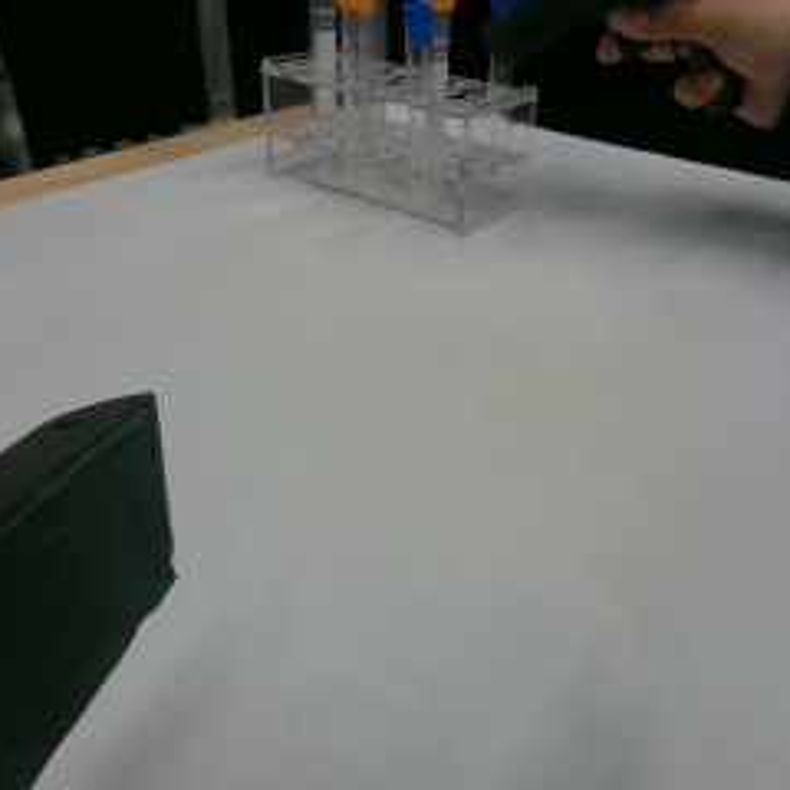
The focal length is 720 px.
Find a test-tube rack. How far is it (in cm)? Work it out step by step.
Pixel: (419, 153)
Edge pixels: (267, 120), (524, 164)
Apparent size = √((524 - 267)² + (164 - 120)²) = 261 px
Physical size ≈ 16.9 cm
Depth = focal length × physical size / apparent size = 720 × 16.9 / 261 = 46.6 cm
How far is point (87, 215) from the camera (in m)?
0.411
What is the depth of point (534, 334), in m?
0.334
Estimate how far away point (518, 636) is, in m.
0.197
